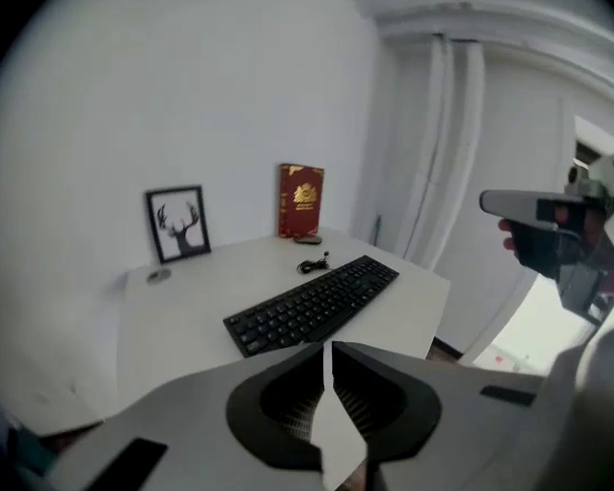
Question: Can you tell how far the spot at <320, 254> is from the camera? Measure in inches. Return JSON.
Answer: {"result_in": 21.2}

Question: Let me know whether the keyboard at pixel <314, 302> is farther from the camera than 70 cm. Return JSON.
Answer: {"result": false}

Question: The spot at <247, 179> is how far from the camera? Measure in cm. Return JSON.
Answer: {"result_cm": 51.8}

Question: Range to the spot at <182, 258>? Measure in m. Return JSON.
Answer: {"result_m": 0.437}

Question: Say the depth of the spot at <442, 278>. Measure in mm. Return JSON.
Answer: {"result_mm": 456}

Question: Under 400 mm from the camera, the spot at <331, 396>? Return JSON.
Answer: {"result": true}

